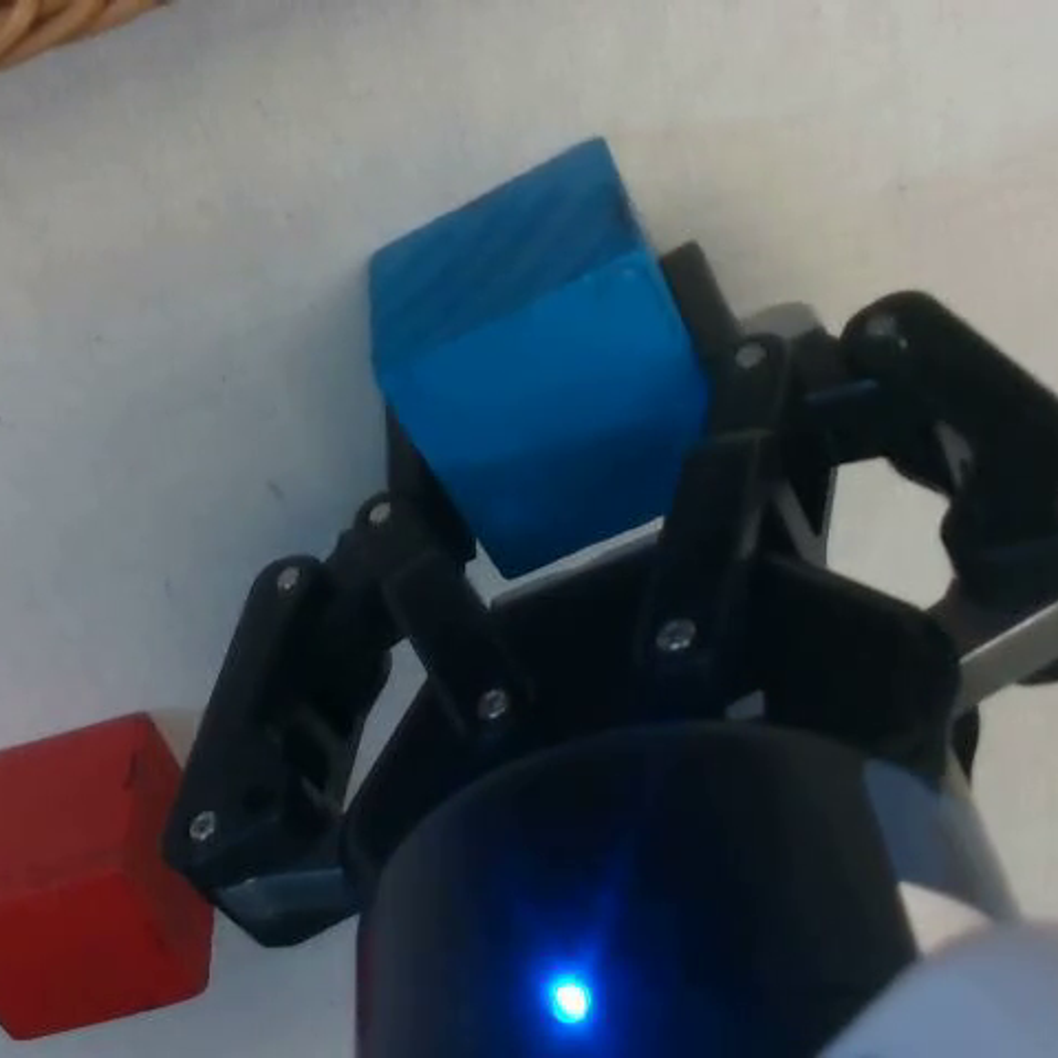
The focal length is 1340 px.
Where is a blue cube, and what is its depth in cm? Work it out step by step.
Position in the image: (538, 373)
Opposite edges: (405, 426), (674, 306)
Span in the image = sqrt((674 - 405)**2 + (426 - 306)**2) = 295 px
Real span ~ 4.7 cm
Distance = focal length * real span / span in the image = 1340 * 4.7 / 295 = 21.3 cm
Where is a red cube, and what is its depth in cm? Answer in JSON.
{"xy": [54, 904], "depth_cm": 28.8}
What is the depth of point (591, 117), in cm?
24.3
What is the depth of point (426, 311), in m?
0.227
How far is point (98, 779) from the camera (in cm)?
30.8
